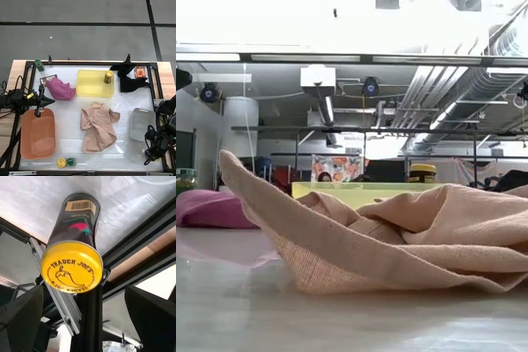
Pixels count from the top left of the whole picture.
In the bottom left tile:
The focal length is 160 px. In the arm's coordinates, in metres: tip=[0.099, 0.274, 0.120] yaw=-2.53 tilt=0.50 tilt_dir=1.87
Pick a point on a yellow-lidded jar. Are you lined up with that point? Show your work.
Yellow-lidded jar: at (71, 249)
Going straight down, the gripper lands at: (88, 270)
Gap right in the picture ≈ -0.014 m
Gap up in the picture ≈ 0.017 m
Picture right, in the arm's axes = (cos(yaw), sin(yaw)) = (cos(-2.53), sin(-2.53)) = (-0.819, -0.574)
Picture up, in the arm's axes = (-sin(yaw), cos(yaw)) = (0.574, -0.819)
Move = gap right × picture right + gap up × picture up = -0.014 × (-0.819, -0.574) + 0.017 × (0.574, -0.819) = (0.021, -0.006) m
Goal = tip + move = (0.099, 0.274) + (0.021, -0.006) = (0.120, 0.268) m
Length of the move = √(0.021² + (-0.006)²) = 0.022 m
Lined up (within 0.02 m)? 0.022 ≥ 0.02, so no
